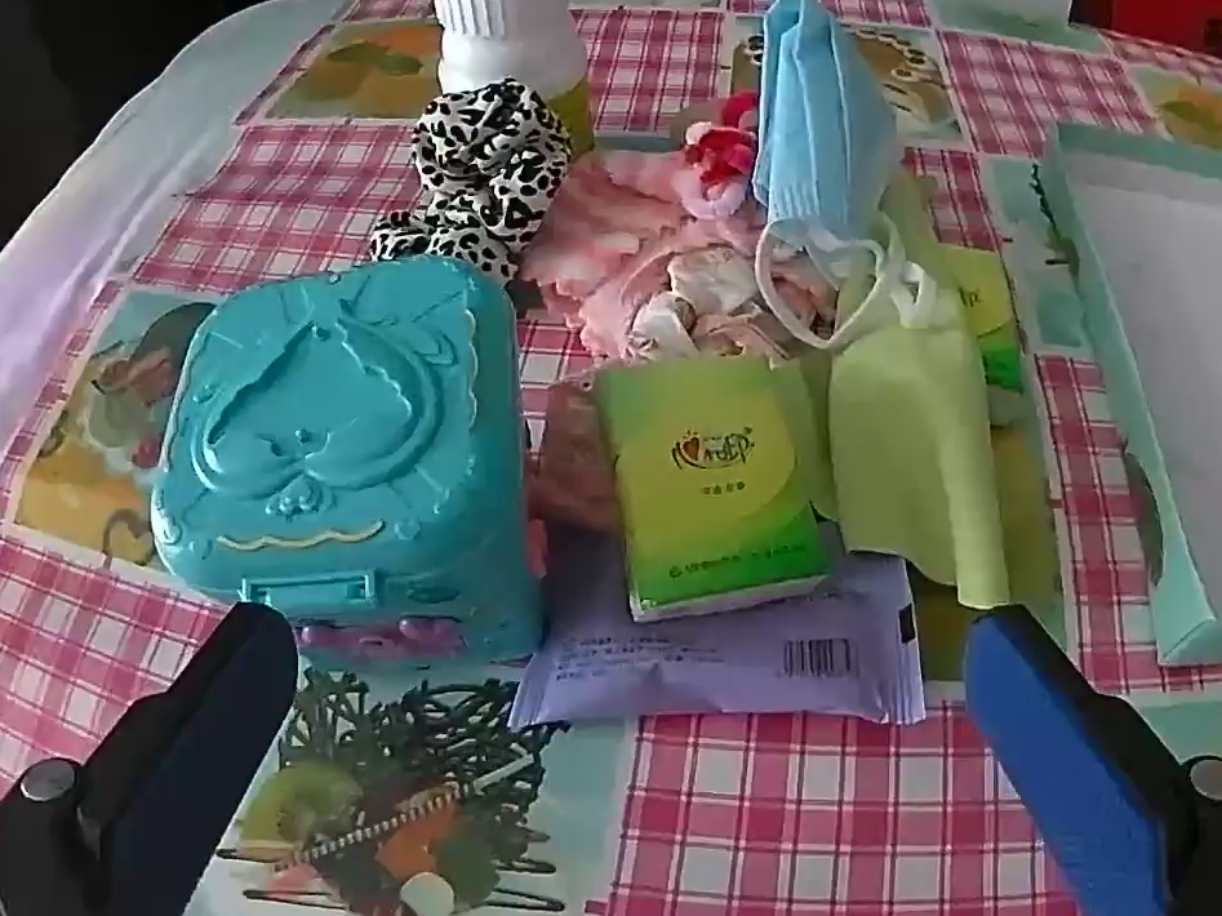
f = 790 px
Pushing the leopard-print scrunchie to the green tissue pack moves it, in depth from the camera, closer
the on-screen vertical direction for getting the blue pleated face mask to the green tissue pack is down
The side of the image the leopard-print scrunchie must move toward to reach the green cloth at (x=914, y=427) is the right.
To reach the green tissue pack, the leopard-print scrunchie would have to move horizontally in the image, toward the right.
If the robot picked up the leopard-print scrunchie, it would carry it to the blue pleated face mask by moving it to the right in the frame.
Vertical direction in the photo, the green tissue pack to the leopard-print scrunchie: up.
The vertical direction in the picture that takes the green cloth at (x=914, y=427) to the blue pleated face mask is up.
